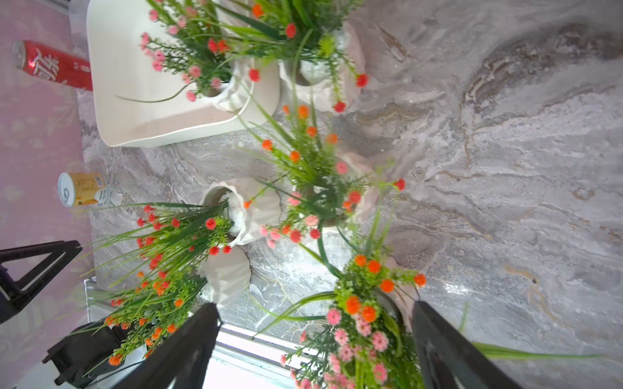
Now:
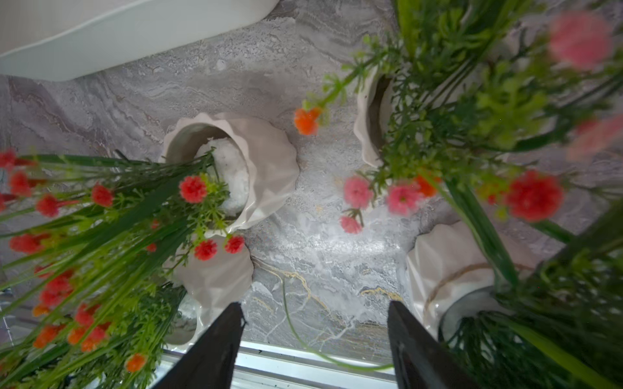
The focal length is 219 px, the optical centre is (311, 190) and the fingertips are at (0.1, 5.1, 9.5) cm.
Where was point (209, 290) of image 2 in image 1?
[219, 281]
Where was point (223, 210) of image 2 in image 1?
[229, 233]
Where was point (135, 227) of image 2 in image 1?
[186, 237]
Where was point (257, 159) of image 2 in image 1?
[247, 206]
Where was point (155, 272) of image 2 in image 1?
[191, 261]
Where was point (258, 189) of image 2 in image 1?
[247, 223]
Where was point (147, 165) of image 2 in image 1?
[193, 206]
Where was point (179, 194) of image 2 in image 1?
[205, 225]
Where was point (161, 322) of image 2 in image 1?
[191, 290]
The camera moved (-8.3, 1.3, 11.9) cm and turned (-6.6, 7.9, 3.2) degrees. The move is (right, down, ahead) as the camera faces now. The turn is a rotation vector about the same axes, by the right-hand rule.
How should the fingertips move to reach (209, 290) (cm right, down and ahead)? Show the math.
Match in image 1: (219, 281)
Lens distortion: small, but non-square pixels can throw off triangulation
Depth by eye ≈ 19.7 cm
Right of the camera ≈ -9.2 cm
Down from the camera ≈ 8.4 cm
Offset = (right, down, depth) − fingertips = (-9.2, 8.4, 19.7) − (0.1, 5.1, 9.5) = (-9.3, 3.3, 10.2) cm
Between the fingers? no
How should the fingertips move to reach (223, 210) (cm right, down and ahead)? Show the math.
Match in image 1: (229, 233)
Lens distortion: small
Corrected for the turn = (229, 233) rotated by (6.6, -7.9, -3.2) degrees = (196, 215)
Shift in x = 196 − 223 = -27 px
Pixels from centre = 196 − 311 = -115 px
Depth = (focal length × move right − pixels from centre × move ahead) / shift = (219 × (-8.3) − (-115) × 11.9) / (-27) = (-1817.7 − (-1368.5)) / (-27) = -449.2 / (-27) = 16.6 cm
Right of the camera = (x − centre x) × depth / focal length = (223 − 311) × 16.6 / 219 = -6.7 cm
Down from the camera = (y − centre y) × depth / focal length = (210 − 190) × 16.6 / 219 = 1.5 cm
Offset = (right, down, depth) − fingertips = (-6.7, 1.5, 16.6) − (0.1, 5.1, 9.5) = (-6.8, -3.6, 7.1) cm
Between the fingers? no
